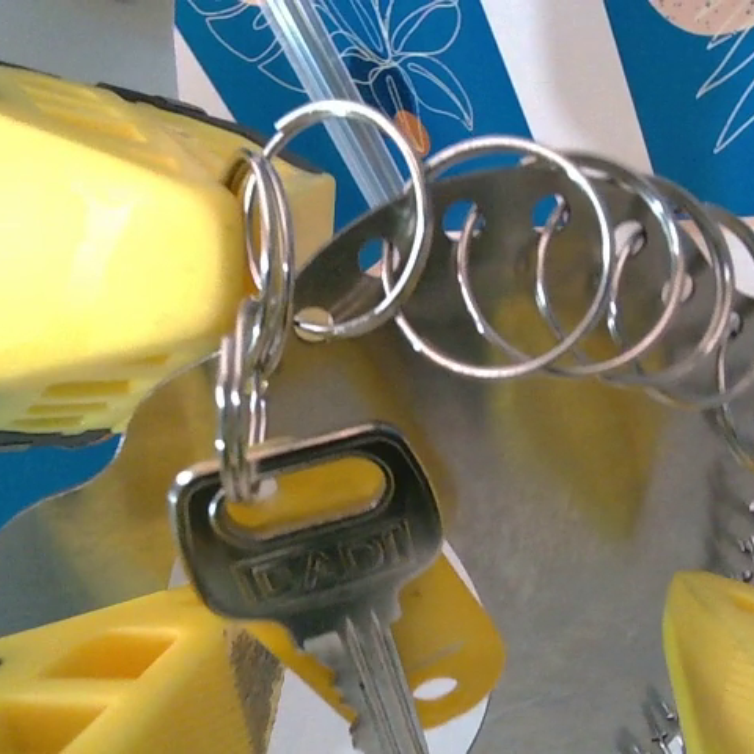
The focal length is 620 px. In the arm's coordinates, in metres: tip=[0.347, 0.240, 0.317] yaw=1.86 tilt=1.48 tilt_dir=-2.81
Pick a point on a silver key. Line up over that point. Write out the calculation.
Silver key: at (308, 542)
Spot straight below the gripper: (478, 597)
Gap right in the picture ≈ -0.006 m
Gap up in the picture ≈ -0.015 m (as if seen from straight overhead; perspective puts the point's pixel above the landing spot)
Picture right, in the arm's axes = (cos(yaw), sin(yaw)) = (cos(1.86), sin(1.86)) = (-0.285, 0.958)
Picture up, in the arm's axes = (-sin(yaw), cos(yaw)) = (-0.958, -0.285)
Move = gap right * picture right + gap up * picture up = -0.006 * (-0.285, 0.958) + (-0.015) * (-0.958, -0.285) = (0.016, -0.001) m
Goal = tip + move = (0.347, 0.240) + (0.016, -0.001) = (0.363, 0.239) m
Length of the move = sqrt(0.016^2 + (-0.001)^2) = 0.016 m
Lined up before moving (within 0.02 m)? 0.016 < 0.02, so yes
